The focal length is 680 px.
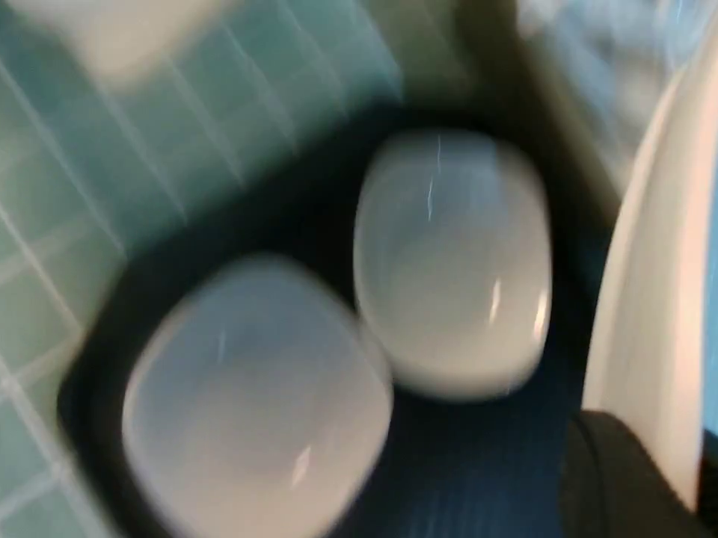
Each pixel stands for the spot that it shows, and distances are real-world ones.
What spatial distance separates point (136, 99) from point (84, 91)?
2.6 centimetres

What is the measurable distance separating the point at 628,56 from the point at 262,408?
0.944 feet

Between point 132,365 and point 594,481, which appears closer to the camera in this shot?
point 594,481

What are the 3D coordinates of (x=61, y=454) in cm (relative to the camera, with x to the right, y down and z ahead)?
(-14.9, 9.3, 34.4)

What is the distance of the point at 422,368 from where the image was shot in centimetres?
39.1

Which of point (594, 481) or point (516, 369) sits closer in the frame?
point (594, 481)

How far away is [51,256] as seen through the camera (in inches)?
14.04

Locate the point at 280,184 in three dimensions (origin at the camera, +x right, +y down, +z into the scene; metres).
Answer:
(-0.045, -0.049, 0.394)

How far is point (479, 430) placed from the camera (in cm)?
41.1

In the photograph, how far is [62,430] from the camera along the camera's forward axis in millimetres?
345

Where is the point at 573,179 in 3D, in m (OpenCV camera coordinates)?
(0.134, -0.056, 0.422)

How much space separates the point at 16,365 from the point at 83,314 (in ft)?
0.130

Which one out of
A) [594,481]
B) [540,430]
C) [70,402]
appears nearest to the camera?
[594,481]

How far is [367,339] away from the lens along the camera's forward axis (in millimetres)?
380

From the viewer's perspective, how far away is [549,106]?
0.402m

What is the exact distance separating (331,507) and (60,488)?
13.8 centimetres

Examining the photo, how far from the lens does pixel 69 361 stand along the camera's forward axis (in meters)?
0.351

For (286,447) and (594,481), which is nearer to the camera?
(594,481)

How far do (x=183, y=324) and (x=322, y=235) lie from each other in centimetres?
9.3

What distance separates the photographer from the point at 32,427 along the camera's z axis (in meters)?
0.343

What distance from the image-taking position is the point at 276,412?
0.370 m

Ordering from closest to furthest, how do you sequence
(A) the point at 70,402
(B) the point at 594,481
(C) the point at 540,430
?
(B) the point at 594,481 → (A) the point at 70,402 → (C) the point at 540,430
